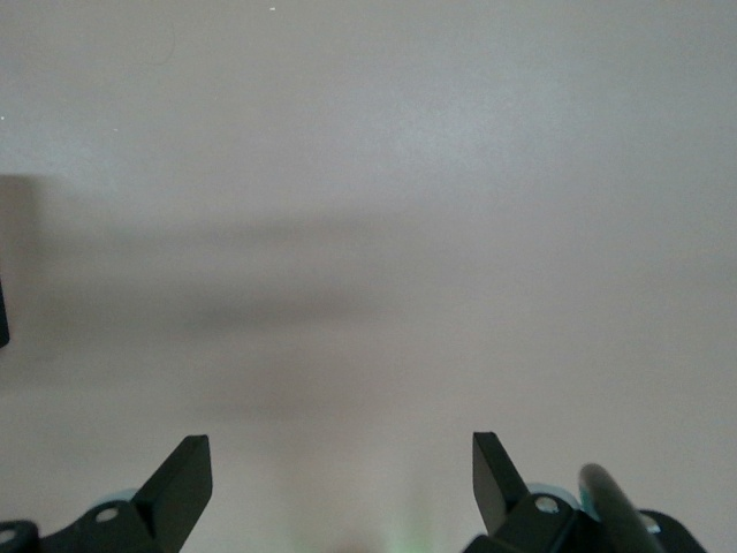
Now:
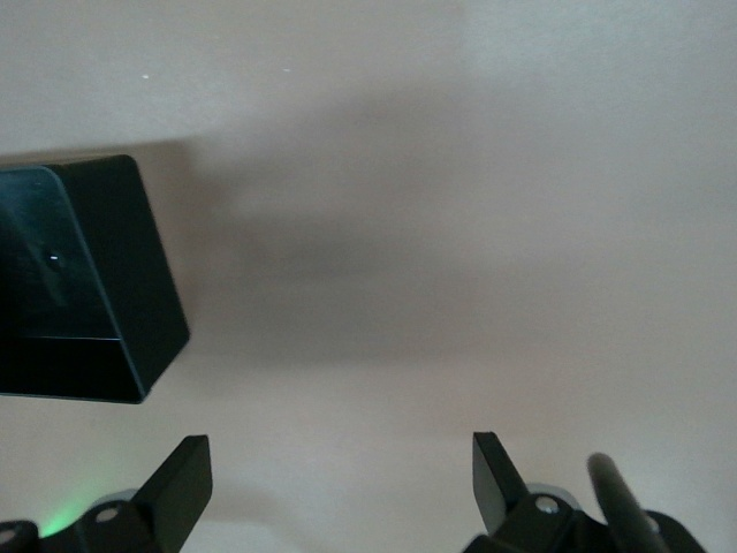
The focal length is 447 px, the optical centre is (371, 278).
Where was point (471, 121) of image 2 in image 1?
[240, 175]
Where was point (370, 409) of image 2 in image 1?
[167, 398]
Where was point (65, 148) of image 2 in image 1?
out of view
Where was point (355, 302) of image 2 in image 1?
[157, 302]
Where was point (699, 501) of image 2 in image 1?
[414, 469]
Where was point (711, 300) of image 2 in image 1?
[398, 306]
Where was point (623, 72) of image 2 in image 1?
[329, 155]
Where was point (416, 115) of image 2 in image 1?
[204, 167]
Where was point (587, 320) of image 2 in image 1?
[324, 320]
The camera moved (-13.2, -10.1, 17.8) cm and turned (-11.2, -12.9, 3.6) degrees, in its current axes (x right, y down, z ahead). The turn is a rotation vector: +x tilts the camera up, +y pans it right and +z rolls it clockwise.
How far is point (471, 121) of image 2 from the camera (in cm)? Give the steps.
In image 1: (240, 175)
Lens distortion: small
Corrected for the turn = (240, 175) rotated by (11.2, 12.9, -3.6) degrees = (330, 89)
Parallax in x = 330 − 471 = -141 px
Pixels from centre = 330 − 371 = -41 px
Depth = (focal length × move right − pixels from centre × move ahead) / parallax = (447 × (-13.2) − (-41) × 17.8) / (-141) = (-5900.4 − (-729.8)) / (-141) = -5170.6 / (-141) = 36.7 cm
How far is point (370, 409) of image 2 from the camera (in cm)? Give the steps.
In image 1: (167, 398)
Lens distortion: small
Corrected for the turn = (167, 398) rotated by (11.2, 12.9, -3.6) degrees = (288, 311)
Parallax in y = 311 − 409 = -98 px
Pixels from centre = 311 − 278 = 33 px
Depth = (focal length × move down − pixels from centre × move ahead) / parallax = (447 × (-10.1) − 33 × 17.8) / (-98) = (-4514.7 − 587.4) / (-98) = -5102.1 / (-98) = 52.1 cm
